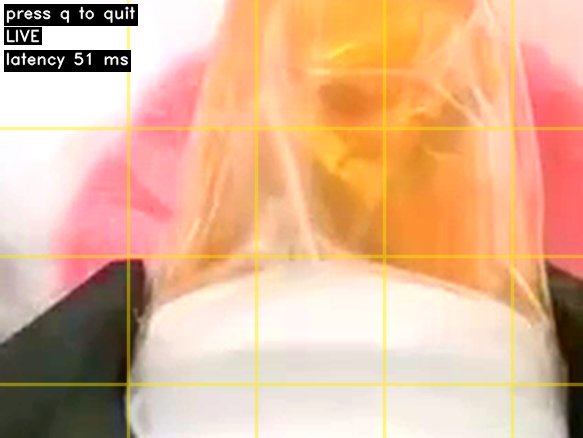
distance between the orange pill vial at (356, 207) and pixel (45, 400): 31 mm
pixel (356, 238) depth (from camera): 80 mm
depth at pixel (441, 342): 80 mm
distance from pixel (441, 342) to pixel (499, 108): 30 mm
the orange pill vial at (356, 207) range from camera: 82 mm
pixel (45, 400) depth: 72 mm
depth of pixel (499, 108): 98 mm
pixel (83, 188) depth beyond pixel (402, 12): 91 mm
